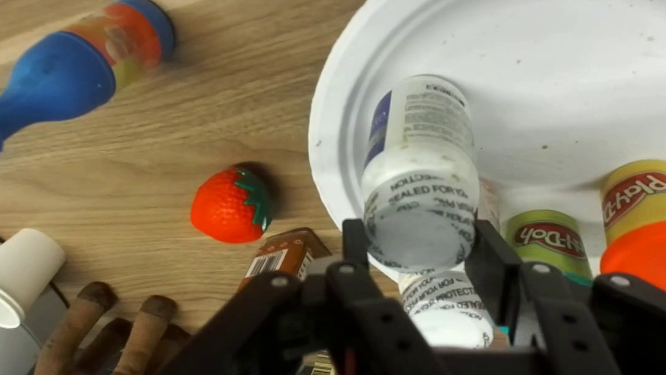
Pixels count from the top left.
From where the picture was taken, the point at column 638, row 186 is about 7.6 inches away.
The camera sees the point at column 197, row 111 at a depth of 10.3 inches.
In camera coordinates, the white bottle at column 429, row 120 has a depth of 6.9 inches.
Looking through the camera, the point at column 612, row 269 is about 7.0 inches away.
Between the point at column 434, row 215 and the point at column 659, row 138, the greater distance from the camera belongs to the point at column 659, row 138.
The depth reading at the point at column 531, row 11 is 7.0 inches.
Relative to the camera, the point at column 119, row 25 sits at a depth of 7.9 inches.
